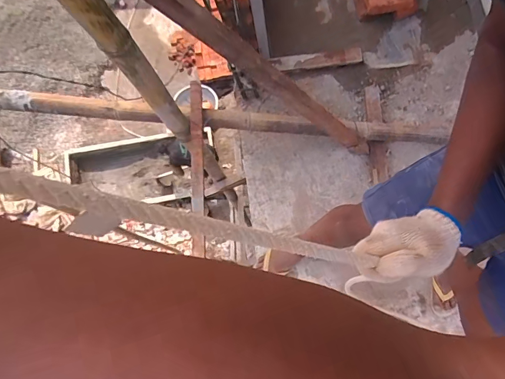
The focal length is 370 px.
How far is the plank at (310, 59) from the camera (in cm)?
153.9
